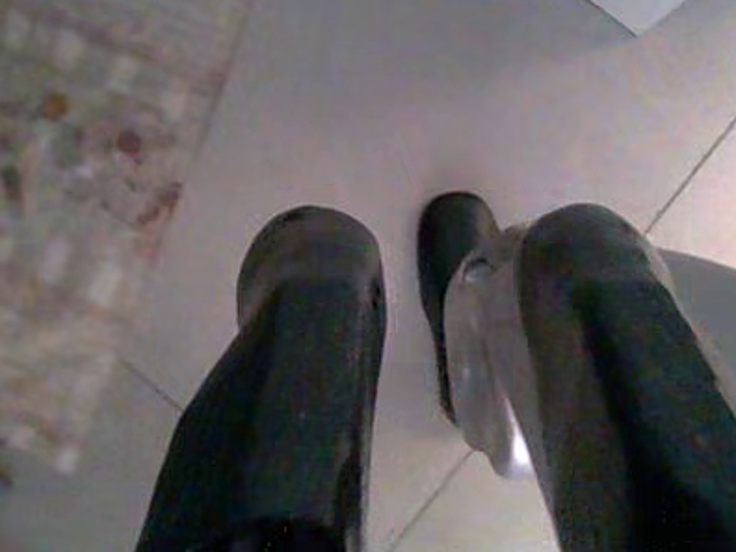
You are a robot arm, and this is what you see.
The point at (255, 99) is how far from the camera, in meters? Answer: 0.624 m
Looking at this photo, what's the depth of the point at (603, 12), in meters? Answer: 0.586 m
Need depth of the point at (19, 259) from the camera. [meters] Answer: 0.655 m
is the point at (175, 214) closer than 0.3 m to the camera Answer: no
Based on this photo, what's the distance between the point at (147, 242) and the point at (164, 118), in meters? Answer: 0.106 m
